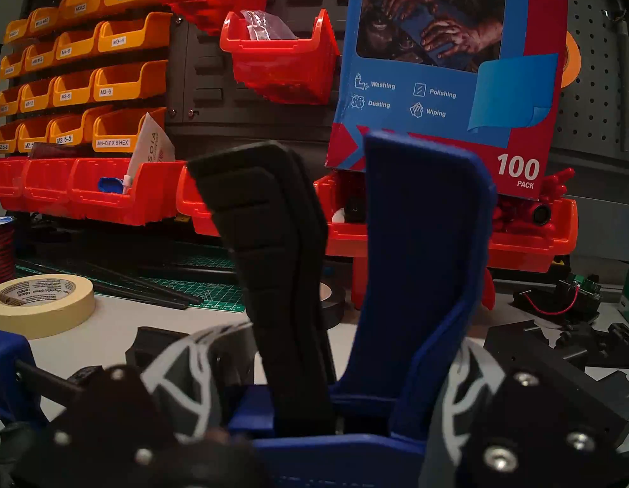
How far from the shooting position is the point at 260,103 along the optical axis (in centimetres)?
45.5

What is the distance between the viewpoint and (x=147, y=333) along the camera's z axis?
18.0cm

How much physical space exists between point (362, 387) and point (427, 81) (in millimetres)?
228

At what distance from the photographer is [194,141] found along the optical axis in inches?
19.27

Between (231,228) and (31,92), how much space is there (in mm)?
687

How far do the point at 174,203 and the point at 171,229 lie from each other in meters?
0.220

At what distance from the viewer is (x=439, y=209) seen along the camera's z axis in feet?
0.220

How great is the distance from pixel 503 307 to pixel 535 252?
0.547 feet

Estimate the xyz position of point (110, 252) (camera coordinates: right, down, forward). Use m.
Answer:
(-0.328, 0.015, 0.471)

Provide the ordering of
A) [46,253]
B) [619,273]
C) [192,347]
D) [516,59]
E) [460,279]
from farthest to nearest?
1. [619,273]
2. [46,253]
3. [516,59]
4. [192,347]
5. [460,279]

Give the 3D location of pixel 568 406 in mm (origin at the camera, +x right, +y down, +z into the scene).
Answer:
(60, 39, 62)

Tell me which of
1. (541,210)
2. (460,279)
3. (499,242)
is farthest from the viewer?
(499,242)

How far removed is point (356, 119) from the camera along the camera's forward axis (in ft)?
0.788

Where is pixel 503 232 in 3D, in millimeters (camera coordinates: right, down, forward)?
(167, -10, 258)

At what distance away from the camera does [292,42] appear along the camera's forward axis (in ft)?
0.909

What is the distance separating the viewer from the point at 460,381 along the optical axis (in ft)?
0.248

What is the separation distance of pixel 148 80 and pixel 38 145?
0.181 meters

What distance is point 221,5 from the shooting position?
327 mm

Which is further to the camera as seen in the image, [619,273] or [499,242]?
[619,273]

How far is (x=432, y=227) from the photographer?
68 mm

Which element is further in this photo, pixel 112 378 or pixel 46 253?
pixel 46 253

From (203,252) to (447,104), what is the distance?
0.459 metres

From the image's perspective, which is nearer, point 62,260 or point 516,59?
point 516,59
